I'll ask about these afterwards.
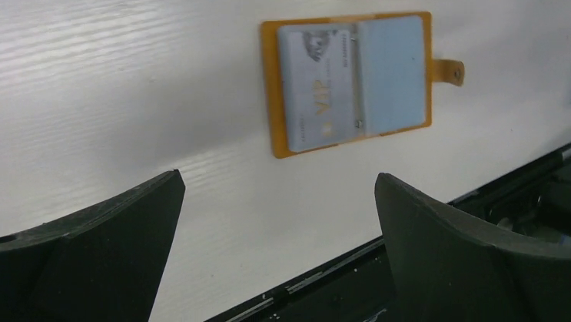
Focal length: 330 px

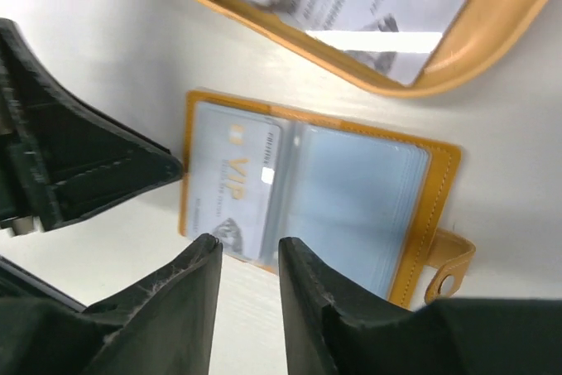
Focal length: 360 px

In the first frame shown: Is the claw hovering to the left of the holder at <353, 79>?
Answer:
yes
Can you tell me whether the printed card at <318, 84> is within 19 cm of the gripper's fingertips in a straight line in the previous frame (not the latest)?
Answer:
yes
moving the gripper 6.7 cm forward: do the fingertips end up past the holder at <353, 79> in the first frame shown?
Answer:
no
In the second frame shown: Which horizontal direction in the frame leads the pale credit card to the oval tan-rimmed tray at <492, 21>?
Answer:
right
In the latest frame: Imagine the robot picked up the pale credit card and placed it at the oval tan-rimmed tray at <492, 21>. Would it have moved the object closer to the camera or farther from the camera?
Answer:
closer
